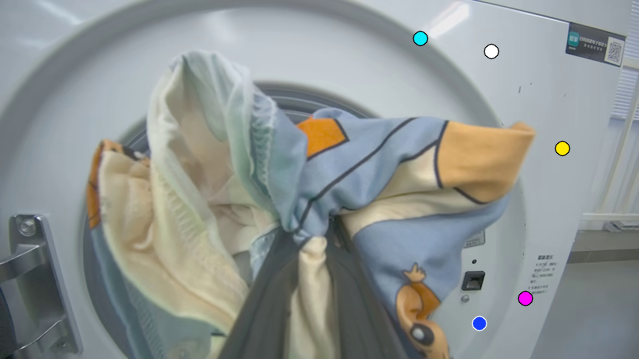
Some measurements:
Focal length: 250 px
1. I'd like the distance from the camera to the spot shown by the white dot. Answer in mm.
179 mm
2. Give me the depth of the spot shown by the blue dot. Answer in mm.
259 mm
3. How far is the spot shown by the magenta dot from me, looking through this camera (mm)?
242 mm
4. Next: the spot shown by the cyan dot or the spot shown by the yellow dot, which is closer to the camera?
the spot shown by the cyan dot
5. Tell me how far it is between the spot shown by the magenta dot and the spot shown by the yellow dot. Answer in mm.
155 mm
